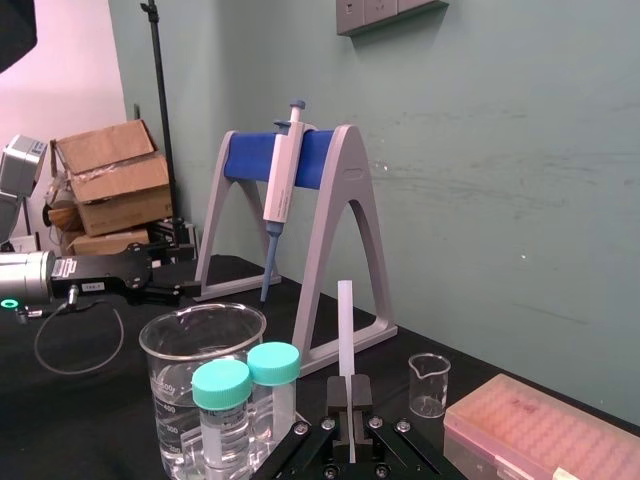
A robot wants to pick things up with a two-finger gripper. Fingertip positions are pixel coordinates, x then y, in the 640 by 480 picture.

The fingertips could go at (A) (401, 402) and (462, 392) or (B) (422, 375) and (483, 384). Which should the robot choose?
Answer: A

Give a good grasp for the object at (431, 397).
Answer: [[396, 385], [459, 395]]

